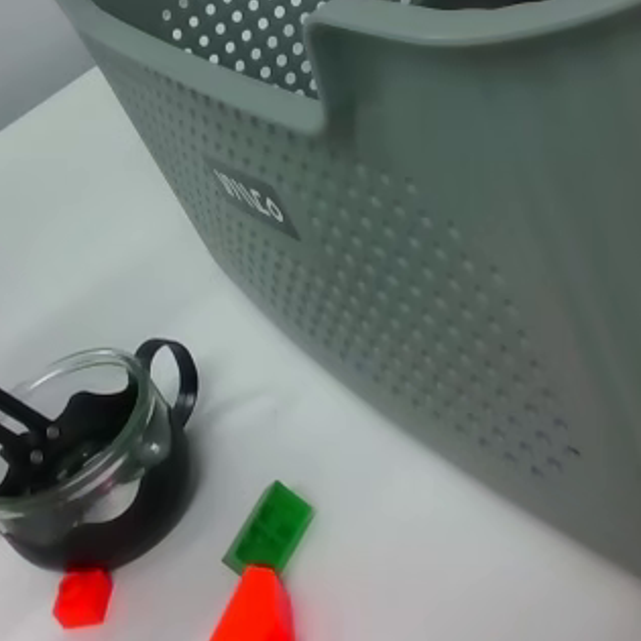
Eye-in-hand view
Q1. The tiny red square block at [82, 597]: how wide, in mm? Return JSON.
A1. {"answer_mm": 19}

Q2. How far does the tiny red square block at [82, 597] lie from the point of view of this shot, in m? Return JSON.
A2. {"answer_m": 0.42}

